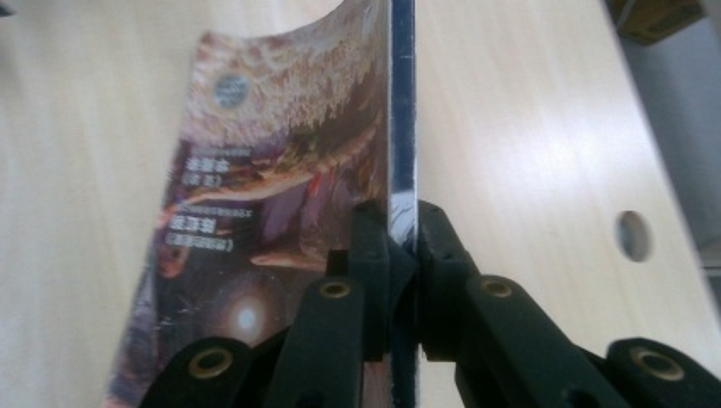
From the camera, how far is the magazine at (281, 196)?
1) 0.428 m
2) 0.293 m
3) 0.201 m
3
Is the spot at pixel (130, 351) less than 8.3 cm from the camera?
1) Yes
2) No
2
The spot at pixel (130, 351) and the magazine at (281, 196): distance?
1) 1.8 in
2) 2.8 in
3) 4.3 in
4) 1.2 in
3
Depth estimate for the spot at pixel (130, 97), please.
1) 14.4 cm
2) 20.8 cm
2
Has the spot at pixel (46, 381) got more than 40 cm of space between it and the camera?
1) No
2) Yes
1
